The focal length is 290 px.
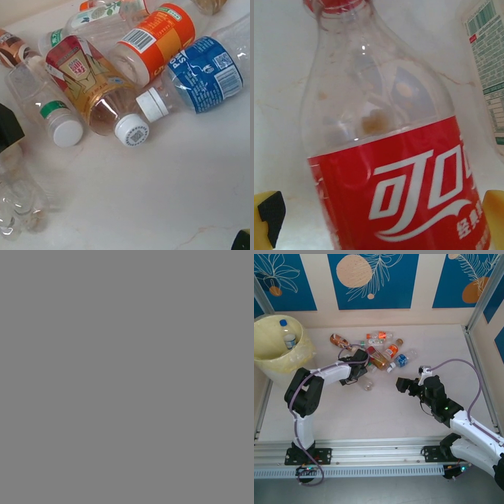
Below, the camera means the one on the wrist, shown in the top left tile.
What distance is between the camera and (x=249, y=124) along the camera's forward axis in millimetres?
284

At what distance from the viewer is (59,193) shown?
0.32m

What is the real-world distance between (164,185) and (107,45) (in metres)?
0.22

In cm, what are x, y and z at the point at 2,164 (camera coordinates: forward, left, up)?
(33.2, 14.8, -4.8)

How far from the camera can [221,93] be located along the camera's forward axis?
273 millimetres

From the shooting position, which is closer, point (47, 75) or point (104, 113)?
point (104, 113)

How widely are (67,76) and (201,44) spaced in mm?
148

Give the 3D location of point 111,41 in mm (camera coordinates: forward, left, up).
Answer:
(402, 20, 114)

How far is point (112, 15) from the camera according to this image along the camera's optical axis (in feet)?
1.25

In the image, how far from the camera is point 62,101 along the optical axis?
353 millimetres

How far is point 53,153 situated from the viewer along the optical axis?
1.185 ft

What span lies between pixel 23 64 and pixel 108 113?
0.19 meters

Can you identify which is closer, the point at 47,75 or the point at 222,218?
the point at 222,218

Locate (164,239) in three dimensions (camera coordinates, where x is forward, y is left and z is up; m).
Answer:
(0.251, -0.034, -0.099)

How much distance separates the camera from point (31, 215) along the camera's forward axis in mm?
306

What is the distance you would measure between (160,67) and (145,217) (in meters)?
0.16

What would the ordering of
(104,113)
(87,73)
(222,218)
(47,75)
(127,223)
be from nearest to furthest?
(222,218)
(127,223)
(104,113)
(87,73)
(47,75)

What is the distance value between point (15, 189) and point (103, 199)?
112 millimetres

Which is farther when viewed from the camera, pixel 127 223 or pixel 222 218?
pixel 127 223

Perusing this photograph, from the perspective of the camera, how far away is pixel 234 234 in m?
0.23

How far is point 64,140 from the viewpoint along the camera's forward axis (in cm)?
32.9

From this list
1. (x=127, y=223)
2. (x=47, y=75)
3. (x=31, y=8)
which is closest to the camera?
(x=127, y=223)

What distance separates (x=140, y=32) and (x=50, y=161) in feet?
0.61
